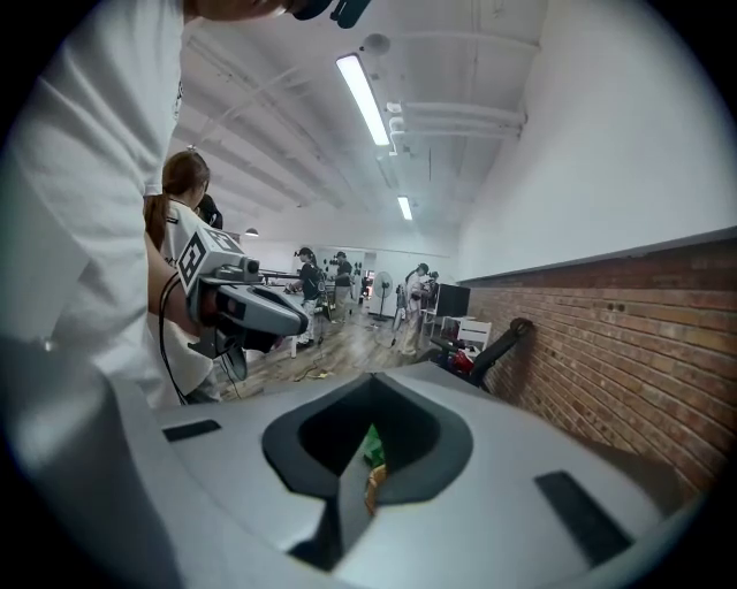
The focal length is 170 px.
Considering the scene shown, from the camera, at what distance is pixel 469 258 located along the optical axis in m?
3.24

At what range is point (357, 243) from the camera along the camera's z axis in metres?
5.34

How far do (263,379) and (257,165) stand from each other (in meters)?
4.53

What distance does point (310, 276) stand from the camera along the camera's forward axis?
258.8cm

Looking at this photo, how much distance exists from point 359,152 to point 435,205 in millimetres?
2143

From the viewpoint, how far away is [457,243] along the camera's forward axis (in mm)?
4479

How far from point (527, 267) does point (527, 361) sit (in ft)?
2.48

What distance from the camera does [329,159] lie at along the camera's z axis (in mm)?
2924

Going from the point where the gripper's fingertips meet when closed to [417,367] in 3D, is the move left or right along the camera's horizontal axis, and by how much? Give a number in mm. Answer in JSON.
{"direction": "right", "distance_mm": 230}

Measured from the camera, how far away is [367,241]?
5.28 metres

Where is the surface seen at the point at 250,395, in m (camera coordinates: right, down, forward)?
(-1.070, 0.935, 1.185)

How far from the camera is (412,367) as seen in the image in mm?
808

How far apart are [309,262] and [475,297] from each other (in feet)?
9.54

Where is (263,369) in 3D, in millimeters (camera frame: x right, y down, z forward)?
(-1227, 913, 1641)

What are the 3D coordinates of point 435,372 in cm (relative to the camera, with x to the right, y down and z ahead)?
(30.6, 41.0, 77.1)

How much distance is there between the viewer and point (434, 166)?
2.45 metres

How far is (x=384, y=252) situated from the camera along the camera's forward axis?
5.17m

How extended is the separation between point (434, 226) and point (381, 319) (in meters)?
3.11

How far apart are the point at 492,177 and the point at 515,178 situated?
0.87m

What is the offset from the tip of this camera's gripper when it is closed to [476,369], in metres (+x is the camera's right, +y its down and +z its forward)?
(0.865, 0.629, 1.137)

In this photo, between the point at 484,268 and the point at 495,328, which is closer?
the point at 495,328

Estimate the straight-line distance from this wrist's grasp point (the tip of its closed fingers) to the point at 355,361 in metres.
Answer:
2.40

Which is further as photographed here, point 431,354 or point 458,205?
point 458,205

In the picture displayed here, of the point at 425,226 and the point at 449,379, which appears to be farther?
the point at 425,226

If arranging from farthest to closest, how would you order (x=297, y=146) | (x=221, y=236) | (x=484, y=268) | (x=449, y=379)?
(x=297, y=146) > (x=484, y=268) > (x=449, y=379) > (x=221, y=236)

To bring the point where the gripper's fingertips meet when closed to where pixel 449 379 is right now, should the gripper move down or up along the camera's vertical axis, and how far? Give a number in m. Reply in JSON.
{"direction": "down", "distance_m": 0.365}

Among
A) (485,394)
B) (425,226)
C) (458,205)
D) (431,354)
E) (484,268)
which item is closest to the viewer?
(485,394)
